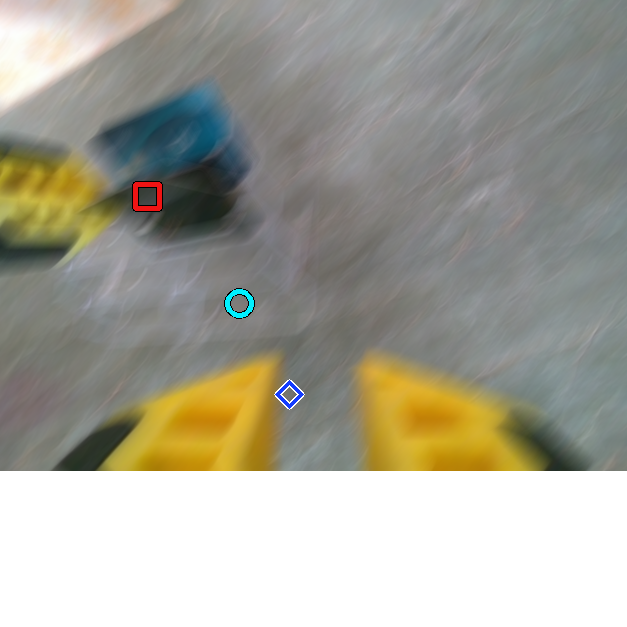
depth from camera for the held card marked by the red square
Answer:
About 213 mm from the camera.
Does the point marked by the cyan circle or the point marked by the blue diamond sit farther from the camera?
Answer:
The point marked by the cyan circle is more distant.
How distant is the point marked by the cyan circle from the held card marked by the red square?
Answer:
Straight line: 107 mm.
